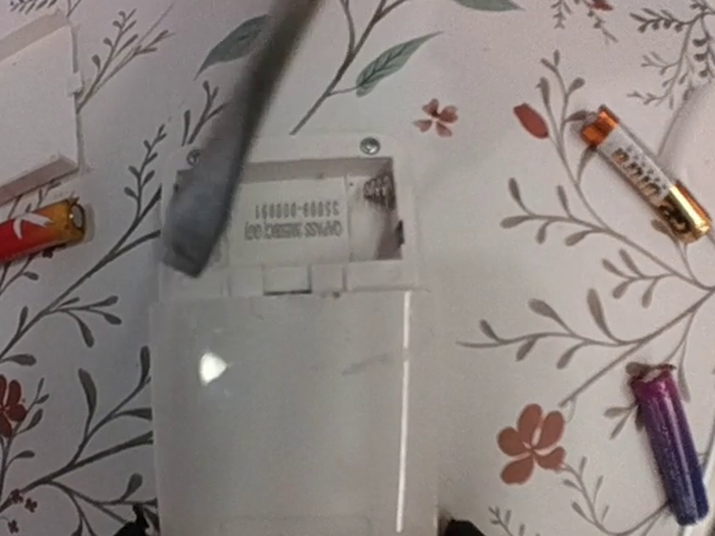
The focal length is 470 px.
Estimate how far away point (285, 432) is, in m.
0.08
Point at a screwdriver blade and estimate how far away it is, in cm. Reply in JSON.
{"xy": [224, 165], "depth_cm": 9.6}
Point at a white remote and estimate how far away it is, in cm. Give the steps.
Pixel: (293, 440)
Opposite edges: (154, 388), (436, 388)
Size in the image = 436 - 154 = 282 px
Real size ≈ 5.3 cm
Depth = focal length · real size / size in the image = 470 · 5.3 / 282 = 8.8 cm
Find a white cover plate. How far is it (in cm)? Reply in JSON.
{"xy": [22, 110], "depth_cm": 11.3}
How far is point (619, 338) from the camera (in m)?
0.10
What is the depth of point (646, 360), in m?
0.09
